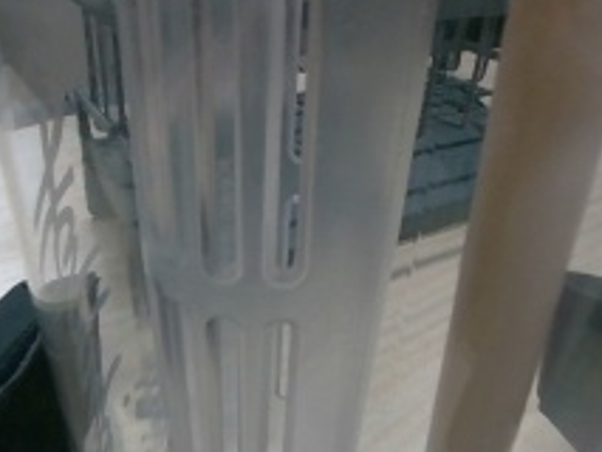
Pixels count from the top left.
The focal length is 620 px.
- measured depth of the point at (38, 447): 7.8 cm
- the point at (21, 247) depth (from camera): 24.9 cm
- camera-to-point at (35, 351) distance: 7.8 cm
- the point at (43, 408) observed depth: 8.0 cm
